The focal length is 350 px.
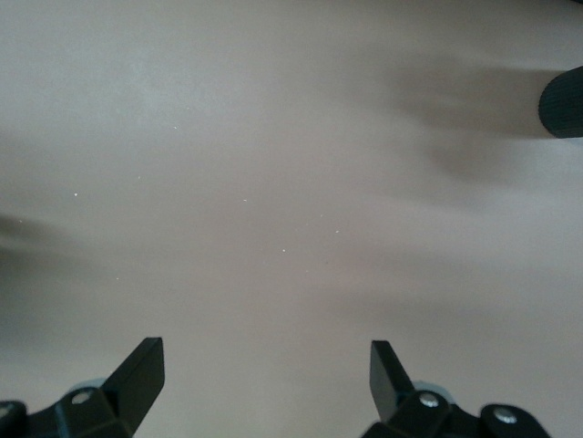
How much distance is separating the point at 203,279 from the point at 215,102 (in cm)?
27.4

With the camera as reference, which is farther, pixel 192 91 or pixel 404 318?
pixel 404 318

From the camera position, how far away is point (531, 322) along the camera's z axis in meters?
0.57

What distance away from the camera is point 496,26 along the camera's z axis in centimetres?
49.2

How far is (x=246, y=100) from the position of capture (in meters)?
0.52

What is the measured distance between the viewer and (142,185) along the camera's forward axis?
54.1 cm

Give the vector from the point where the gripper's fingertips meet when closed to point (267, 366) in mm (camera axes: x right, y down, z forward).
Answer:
(-34, 185, 427)

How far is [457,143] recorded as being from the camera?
522 millimetres

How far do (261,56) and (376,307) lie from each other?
1.383 feet

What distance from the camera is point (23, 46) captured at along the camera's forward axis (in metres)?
0.51

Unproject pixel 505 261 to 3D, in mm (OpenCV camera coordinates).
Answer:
(333, 65, 552)

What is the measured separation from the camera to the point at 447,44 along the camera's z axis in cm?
49.8

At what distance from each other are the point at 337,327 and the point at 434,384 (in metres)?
0.20

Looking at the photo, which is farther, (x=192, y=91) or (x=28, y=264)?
(x=28, y=264)

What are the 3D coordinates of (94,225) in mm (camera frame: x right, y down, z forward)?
(-316, 9, 554)

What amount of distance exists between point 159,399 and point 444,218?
0.56 metres

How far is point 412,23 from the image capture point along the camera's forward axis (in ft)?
1.62

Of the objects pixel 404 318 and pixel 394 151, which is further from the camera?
pixel 404 318

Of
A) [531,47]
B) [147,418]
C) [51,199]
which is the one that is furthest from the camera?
[147,418]

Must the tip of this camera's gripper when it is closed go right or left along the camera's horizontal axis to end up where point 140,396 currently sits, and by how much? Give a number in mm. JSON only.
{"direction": "left", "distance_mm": 45}

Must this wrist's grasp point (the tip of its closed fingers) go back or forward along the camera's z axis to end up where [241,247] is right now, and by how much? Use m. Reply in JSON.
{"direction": "forward", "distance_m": 0.392}

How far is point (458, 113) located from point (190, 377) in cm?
60.0

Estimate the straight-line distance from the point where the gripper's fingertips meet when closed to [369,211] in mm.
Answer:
406

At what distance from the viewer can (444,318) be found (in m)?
0.57

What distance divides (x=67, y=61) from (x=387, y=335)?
2.117ft

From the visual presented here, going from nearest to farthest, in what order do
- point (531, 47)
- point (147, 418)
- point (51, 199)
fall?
point (531, 47) → point (51, 199) → point (147, 418)

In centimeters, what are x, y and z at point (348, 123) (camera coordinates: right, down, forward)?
(8.0, -14.3, 52.0)
